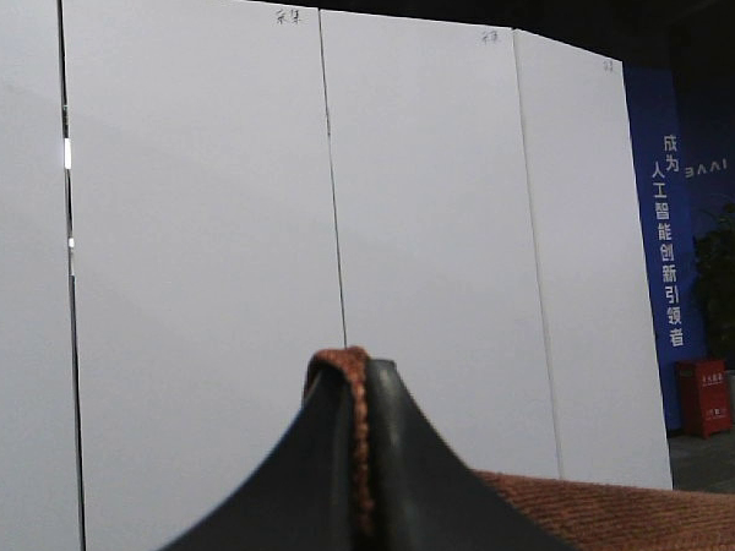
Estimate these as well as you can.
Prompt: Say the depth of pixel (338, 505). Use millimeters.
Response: around 72 mm

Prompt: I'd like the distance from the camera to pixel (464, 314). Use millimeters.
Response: around 1084 mm

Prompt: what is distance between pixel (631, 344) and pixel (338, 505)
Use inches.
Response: around 51.5 in

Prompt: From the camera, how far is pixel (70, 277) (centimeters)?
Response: around 81.9 cm

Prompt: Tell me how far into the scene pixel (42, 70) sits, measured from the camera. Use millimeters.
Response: around 811 mm

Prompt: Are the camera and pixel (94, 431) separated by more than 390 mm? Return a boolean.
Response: true

